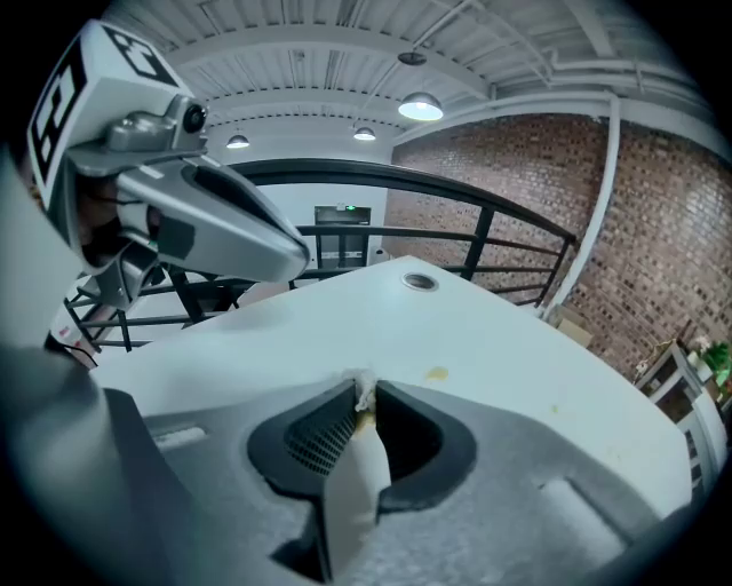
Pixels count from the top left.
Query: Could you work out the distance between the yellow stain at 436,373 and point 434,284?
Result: approximately 17.0 cm
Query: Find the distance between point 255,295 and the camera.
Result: approximately 390.1 cm
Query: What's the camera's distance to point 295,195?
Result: approximately 456.8 cm
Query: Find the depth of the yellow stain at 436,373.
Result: approximately 13.9 cm
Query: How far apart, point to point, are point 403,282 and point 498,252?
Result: approximately 258.4 cm
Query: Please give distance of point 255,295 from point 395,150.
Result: approximately 577.2 cm
